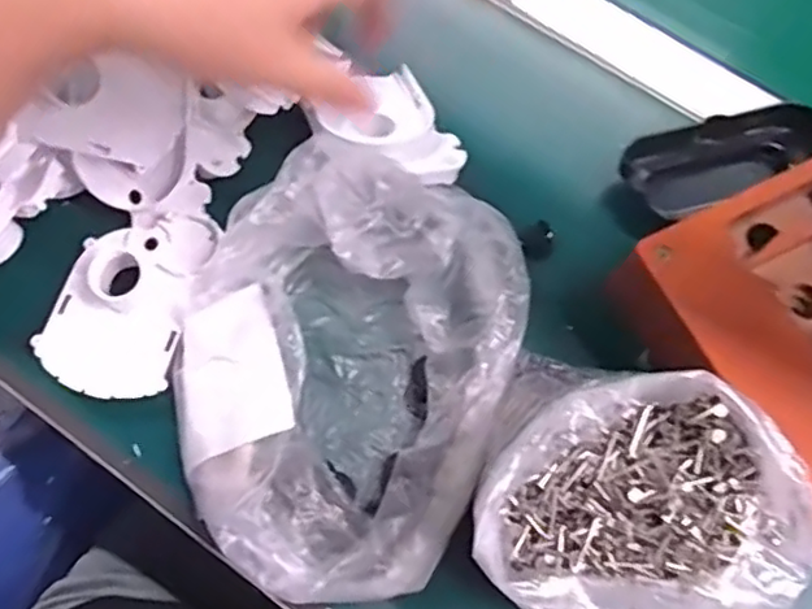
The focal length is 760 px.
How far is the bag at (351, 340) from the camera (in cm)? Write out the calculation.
Opposite edges: (411, 173), (268, 594)
Physical size ≈ 21.0 cm
Size in the image = sqrt((411 - 268)^2 + (594 - 173)^2) = 445 px
Distance = focal length * physical size / size in the image = 760 * 21.0 / 445 = 35.9 cm
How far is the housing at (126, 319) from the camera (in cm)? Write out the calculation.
Opposite edges: (168, 213), (103, 400)
Physical size ≈ 9.9 cm
Size in the image = sqrt((168 - 103)^2 + (400 - 213)^2) = 198 px
Distance = focal length * physical size / size in the image = 760 * 9.9 / 198 = 38.0 cm
